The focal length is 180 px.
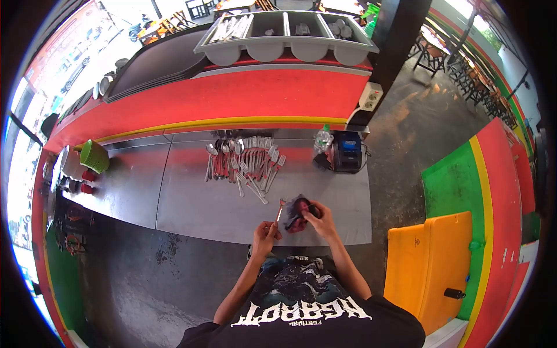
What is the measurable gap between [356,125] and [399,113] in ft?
5.790

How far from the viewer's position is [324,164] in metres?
0.750

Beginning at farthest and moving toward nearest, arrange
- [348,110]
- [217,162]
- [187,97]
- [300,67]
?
[217,162] → [348,110] → [187,97] → [300,67]

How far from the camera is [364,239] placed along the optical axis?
0.649m

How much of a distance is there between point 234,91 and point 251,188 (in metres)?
0.394

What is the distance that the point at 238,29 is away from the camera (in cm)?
38.1

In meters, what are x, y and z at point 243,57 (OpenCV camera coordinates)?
(-0.093, -0.328, 0.414)

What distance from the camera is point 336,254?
0.451 meters

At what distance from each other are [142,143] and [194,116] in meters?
0.487

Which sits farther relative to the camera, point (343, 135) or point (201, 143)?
point (201, 143)

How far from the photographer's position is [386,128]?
5.737 feet

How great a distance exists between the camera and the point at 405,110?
185.5cm

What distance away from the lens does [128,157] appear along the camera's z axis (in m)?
0.823

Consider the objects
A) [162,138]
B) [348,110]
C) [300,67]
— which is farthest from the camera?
[162,138]

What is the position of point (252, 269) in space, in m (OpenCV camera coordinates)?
(-0.068, 0.259, 0.434)

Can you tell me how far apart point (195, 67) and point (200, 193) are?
0.537 metres

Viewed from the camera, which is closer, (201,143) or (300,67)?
(300,67)

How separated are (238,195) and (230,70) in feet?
1.607

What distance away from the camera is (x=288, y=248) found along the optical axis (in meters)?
1.378

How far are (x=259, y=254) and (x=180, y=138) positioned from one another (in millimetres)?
752

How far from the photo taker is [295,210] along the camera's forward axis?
1.677ft

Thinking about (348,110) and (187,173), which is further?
(187,173)

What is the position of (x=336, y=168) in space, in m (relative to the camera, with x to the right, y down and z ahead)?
(0.257, -0.024, 0.733)
